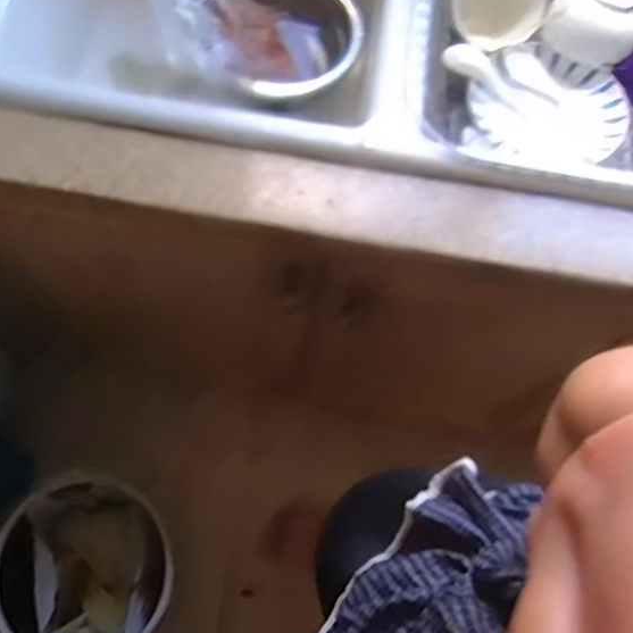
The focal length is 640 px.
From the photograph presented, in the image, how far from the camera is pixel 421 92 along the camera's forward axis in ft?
2.168

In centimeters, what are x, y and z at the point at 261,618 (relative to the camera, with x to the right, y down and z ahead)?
(-11.1, 59.4, 124.9)

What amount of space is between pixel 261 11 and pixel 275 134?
13.10 inches

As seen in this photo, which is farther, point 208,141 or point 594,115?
point 594,115

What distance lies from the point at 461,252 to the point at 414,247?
4.4 centimetres

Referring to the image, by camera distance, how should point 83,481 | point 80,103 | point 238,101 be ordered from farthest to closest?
point 83,481 → point 238,101 → point 80,103

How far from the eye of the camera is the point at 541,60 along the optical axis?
2.548ft

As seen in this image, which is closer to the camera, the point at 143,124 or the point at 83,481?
the point at 143,124

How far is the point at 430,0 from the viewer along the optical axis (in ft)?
2.355

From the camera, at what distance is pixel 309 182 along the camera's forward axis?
625 mm

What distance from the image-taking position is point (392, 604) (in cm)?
39.2

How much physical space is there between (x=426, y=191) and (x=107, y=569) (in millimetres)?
841

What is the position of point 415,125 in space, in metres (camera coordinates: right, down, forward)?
(0.096, -0.191, 0.646)

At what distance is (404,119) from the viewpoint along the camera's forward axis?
0.644 metres

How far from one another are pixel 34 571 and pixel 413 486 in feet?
2.285

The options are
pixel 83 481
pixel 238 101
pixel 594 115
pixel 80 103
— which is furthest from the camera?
pixel 83 481

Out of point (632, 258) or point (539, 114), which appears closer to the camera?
point (632, 258)

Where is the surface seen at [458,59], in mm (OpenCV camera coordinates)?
(163, -300, 758)

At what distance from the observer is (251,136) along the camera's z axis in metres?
0.634

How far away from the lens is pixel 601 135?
73.9 cm

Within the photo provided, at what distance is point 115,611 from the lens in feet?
3.474

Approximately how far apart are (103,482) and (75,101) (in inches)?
25.56

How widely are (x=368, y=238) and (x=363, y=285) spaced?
98mm
